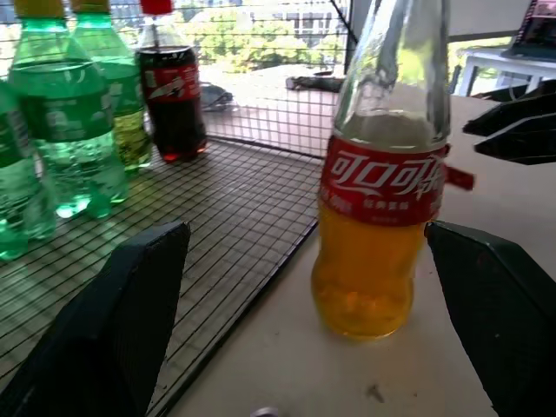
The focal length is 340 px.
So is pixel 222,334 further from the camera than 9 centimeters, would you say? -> yes
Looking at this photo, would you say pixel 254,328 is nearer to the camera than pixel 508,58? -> yes
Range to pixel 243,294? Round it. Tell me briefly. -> I'd say 21 centimeters.
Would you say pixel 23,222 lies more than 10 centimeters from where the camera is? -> yes
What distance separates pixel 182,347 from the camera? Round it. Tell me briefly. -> It's about 18 centimeters away.
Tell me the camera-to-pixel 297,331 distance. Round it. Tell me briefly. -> It's roughly 19 centimeters from the lens.
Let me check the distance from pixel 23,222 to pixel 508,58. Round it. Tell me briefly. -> Around 131 centimeters.
